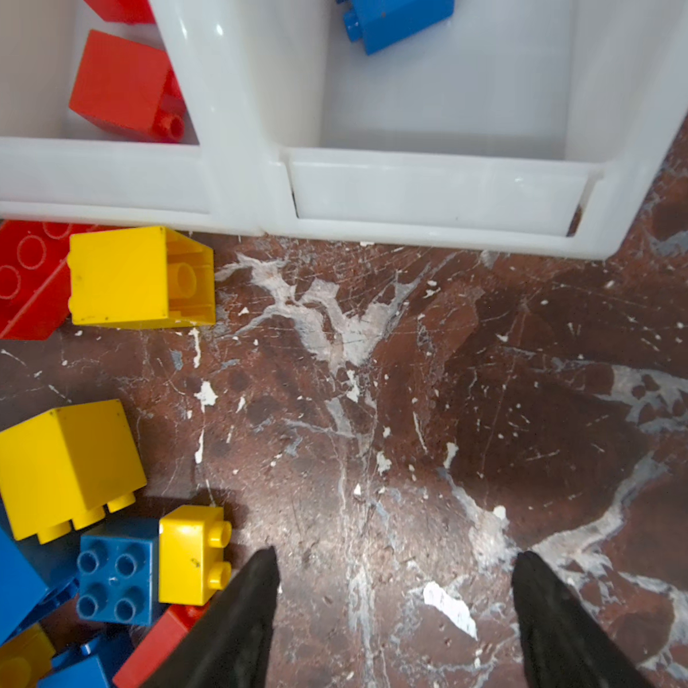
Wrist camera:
> How far left/right, up/down and in/out from the fingertips is the blue lego at <8, 579> (cm)? Round it.
left 15 centimeters, down 5 centimeters, forward 3 centimeters
> Determine the axial distance between the fingertips and the red lego at <126, 96>. [cm] Round it.
12 centimeters
> how far is the blue brick at <104, 651> off the gripper centerline, left or right (cm)? Round it.
left 12 centimeters
